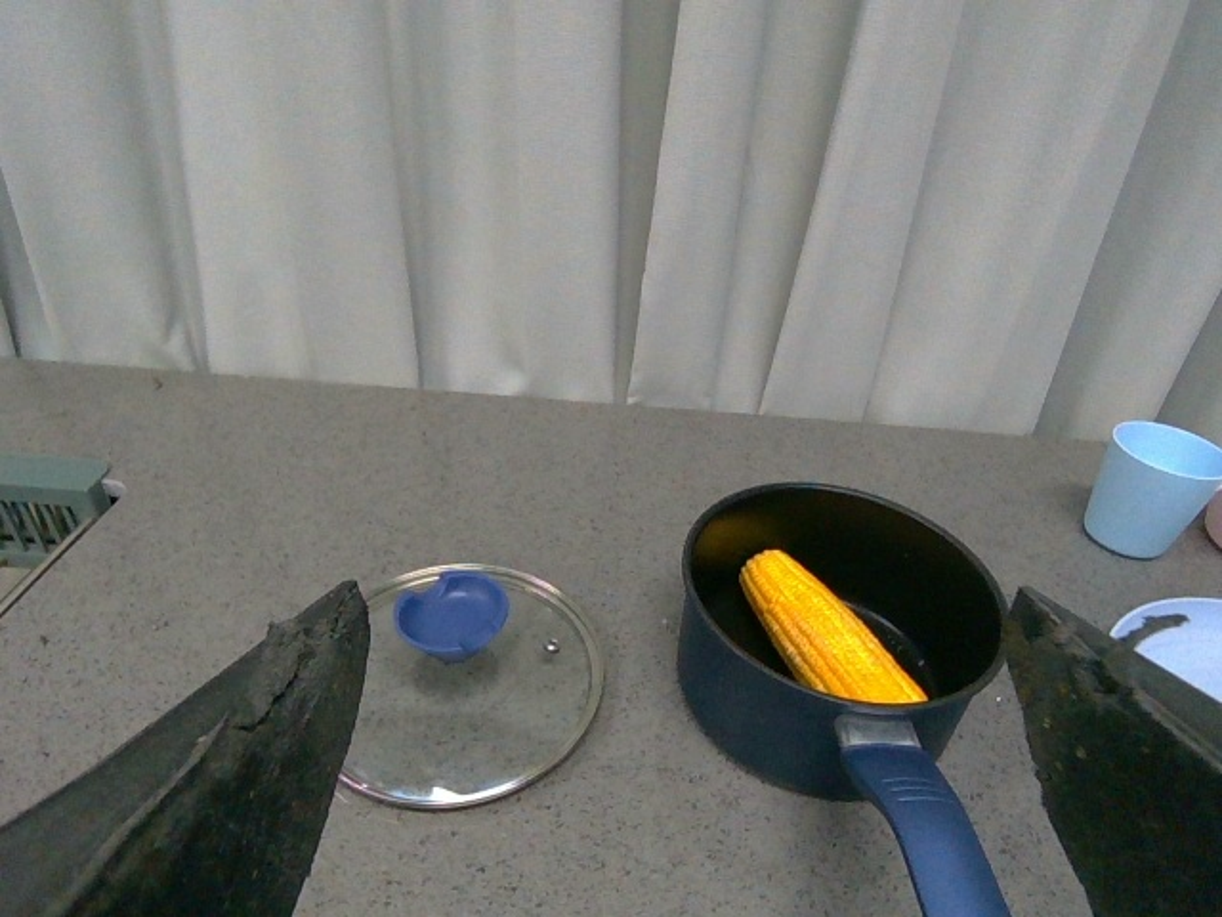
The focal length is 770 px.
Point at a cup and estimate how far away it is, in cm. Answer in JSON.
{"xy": [1159, 472], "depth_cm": 53.3}
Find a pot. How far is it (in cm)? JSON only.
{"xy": [927, 597], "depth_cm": 44.9}
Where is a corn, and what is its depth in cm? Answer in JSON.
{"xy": [833, 654], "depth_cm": 38.8}
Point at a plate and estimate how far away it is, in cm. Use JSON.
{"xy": [1186, 648], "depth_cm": 48.4}
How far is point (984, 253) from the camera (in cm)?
62.8
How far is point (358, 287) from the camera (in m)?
0.675
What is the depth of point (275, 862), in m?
0.077
